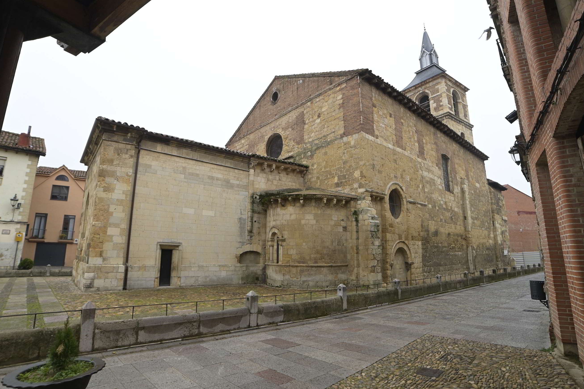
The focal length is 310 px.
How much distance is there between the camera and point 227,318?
7.82m

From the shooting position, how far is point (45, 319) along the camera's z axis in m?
7.80

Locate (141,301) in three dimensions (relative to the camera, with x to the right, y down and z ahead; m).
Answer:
(-5.07, 3.56, 10.80)

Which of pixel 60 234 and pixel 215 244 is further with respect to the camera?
pixel 60 234

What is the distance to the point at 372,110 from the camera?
1748 cm

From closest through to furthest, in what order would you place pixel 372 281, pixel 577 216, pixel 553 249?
1. pixel 577 216
2. pixel 553 249
3. pixel 372 281

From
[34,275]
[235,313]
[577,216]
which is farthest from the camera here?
[34,275]

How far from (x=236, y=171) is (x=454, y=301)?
12.0m

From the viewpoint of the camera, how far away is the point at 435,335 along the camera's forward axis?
7748mm

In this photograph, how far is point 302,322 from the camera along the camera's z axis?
9.17m

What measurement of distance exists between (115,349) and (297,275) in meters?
9.28

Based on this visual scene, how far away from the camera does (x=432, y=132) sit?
22.9 meters

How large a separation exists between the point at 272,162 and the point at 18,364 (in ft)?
45.1

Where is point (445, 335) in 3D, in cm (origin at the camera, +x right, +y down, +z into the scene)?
(367, 336, 765)

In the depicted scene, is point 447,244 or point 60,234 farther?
point 60,234

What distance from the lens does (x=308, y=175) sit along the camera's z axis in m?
19.2

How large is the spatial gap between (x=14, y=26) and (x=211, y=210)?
14.0 meters

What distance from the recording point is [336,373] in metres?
5.42

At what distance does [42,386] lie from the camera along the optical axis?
3579 millimetres

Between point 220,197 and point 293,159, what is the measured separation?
607 cm

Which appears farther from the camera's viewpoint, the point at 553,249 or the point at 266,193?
the point at 266,193

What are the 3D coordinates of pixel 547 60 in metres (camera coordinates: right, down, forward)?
(4.20, -2.21, 5.02)

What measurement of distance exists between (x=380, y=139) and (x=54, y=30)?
16700 mm
